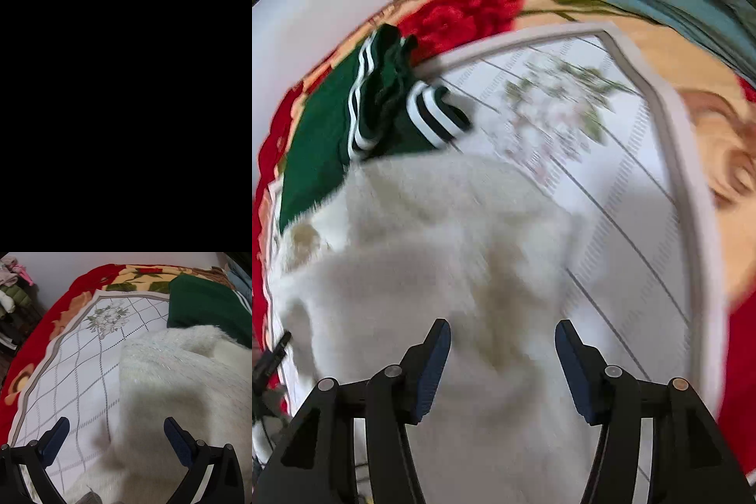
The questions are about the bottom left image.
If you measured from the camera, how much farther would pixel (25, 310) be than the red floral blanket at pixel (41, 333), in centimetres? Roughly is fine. 52 cm
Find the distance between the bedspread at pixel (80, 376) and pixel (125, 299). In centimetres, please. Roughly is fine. 28 cm
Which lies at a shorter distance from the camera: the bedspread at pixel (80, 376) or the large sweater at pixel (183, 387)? The large sweater
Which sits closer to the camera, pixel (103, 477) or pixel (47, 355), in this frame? Pixel (103, 477)
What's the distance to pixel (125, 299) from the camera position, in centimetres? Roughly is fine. 32 cm
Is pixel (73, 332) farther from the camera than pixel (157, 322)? Yes
